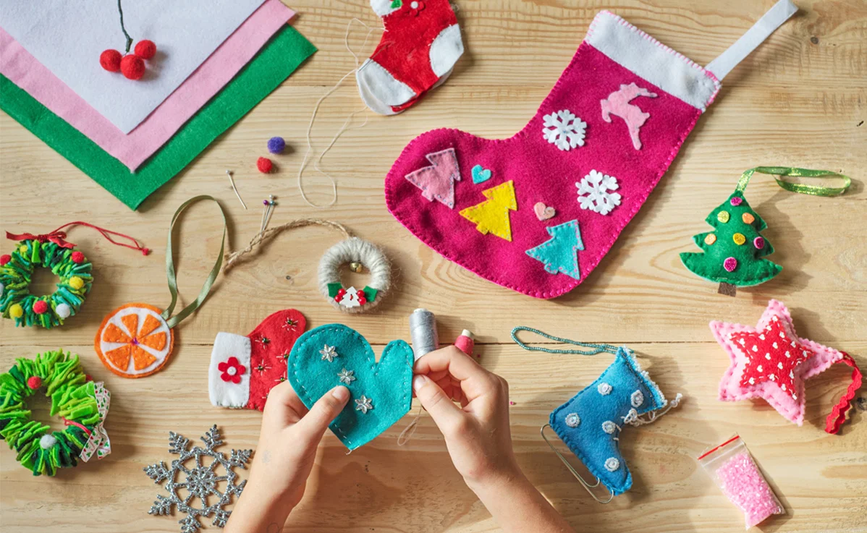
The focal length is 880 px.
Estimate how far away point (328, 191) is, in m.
0.74
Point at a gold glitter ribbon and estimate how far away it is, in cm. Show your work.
Position in the image: (797, 174)
Edges: (740, 175), (850, 184)
Span in pixels = √((850 − 740)² + (184 − 175)²) = 110 px
Physical span ≈ 9.3 cm
Distance from the camera = focal length × physical span ÷ span in pixels = 880 × 9.3 ÷ 110 = 74.4 cm
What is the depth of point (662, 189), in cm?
74.8
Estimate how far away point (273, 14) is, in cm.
75.7
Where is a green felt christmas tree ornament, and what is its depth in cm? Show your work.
Position in the image: (745, 232)
Edges: (703, 278), (809, 170)
Span in pixels = √((809 − 703)² + (278 − 170)²) = 151 px
Physical span ≈ 12.3 cm
Distance from the camera = focal length × physical span ÷ span in pixels = 880 × 12.3 ÷ 151 = 71.7 cm
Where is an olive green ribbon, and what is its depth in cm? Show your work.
Position in the image: (173, 274)
Edges: (174, 326), (205, 194)
Span in pixels = √((205 − 174)² + (326 − 194)²) = 136 px
Physical span ≈ 11.1 cm
Distance from the camera = focal length × physical span ÷ span in pixels = 880 × 11.1 ÷ 136 = 71.8 cm
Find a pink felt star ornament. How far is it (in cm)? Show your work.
Position in the image: (778, 364)
Edges: (710, 327), (849, 401)
Span in pixels = √((849 − 710)² + (401 − 327)²) = 157 px
Physical span ≈ 12.6 cm
Distance from the camera = focal length × physical span ÷ span in pixels = 880 × 12.6 ÷ 157 = 70.6 cm
